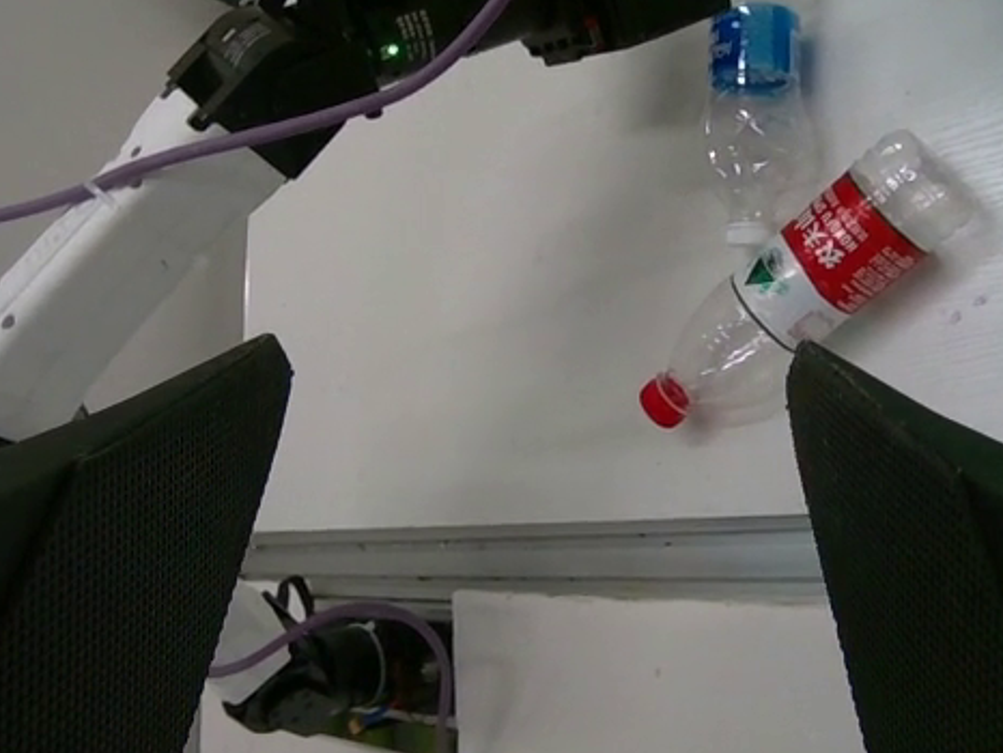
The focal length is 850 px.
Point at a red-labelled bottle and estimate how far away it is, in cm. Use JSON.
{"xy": [894, 205], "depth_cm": 43.5}
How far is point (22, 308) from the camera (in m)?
0.397
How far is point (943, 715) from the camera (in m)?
0.086
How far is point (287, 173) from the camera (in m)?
0.438
